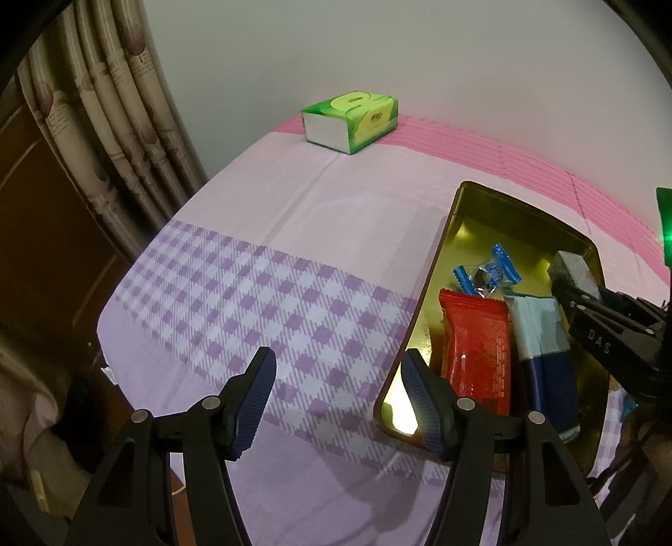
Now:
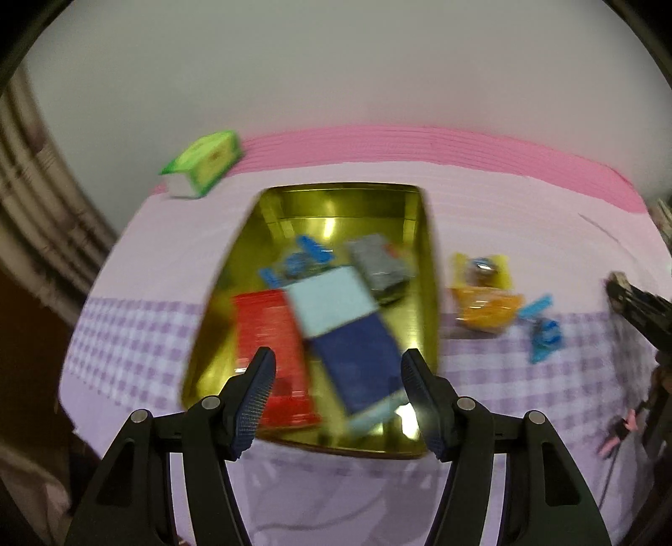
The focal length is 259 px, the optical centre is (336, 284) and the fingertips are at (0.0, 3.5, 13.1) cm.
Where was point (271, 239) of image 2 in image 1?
[453, 234]
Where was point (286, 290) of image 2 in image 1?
[511, 306]
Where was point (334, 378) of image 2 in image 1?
[542, 404]
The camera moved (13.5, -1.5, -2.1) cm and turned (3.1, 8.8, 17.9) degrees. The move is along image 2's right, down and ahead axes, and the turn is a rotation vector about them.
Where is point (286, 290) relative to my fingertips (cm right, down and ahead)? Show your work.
Same point in image 1: (511, 306)
Lens distortion: too large to triangulate
Depth ≈ 19.5 cm
Right of the camera = (x − centre x) × depth ÷ focal length = (286 − 336) × 19.5 ÷ 259 = -3.8 cm
Down from the camera = (y − centre y) × depth ÷ focal length = (290 − 284) × 19.5 ÷ 259 = 0.5 cm
Offset = (right, down, depth) − fingertips = (-3.8, 0.5, 19.5) − (0.0, 3.5, 13.1) = (-3.8, -3.0, 6.4) cm
If I closed now, would that point be between the fingertips? no
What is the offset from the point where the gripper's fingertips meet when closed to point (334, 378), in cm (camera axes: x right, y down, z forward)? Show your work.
Same point in image 1: (542, 404)
Lens distortion: too large to triangulate
Depth ≈ 15.3 cm
Right of the camera ≈ -0.1 cm
Down from the camera ≈ 5.8 cm
Offset = (right, down, depth) − fingertips = (-0.1, 5.8, 15.3) − (0.0, 3.5, 13.1) = (-0.1, 2.3, 2.2) cm
If I closed now, would that point be between the fingertips? no
